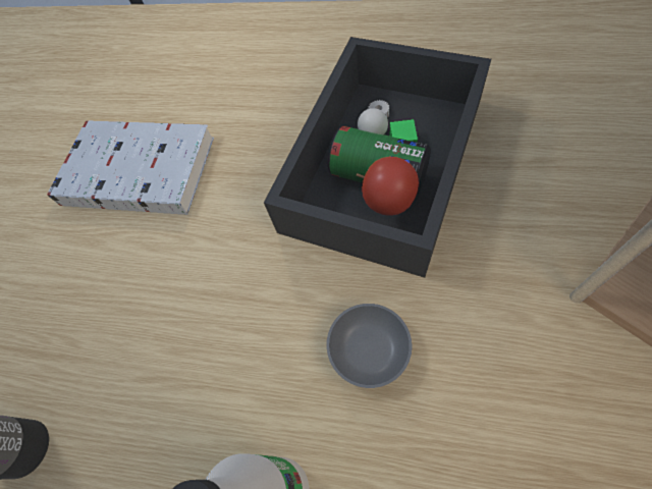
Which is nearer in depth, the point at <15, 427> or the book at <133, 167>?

point at <15, 427>

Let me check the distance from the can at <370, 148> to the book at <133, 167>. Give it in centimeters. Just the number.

34.1

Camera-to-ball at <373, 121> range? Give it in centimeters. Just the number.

58.1

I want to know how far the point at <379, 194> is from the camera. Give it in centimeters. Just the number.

46.8

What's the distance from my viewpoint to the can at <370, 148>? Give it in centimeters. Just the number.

52.7

